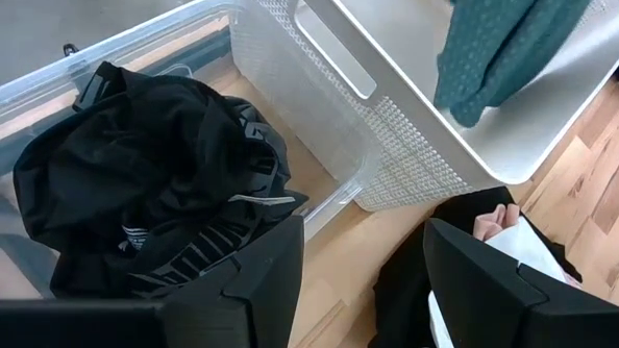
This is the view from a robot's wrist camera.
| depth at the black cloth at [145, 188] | 20.2 cm |
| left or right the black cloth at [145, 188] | left |
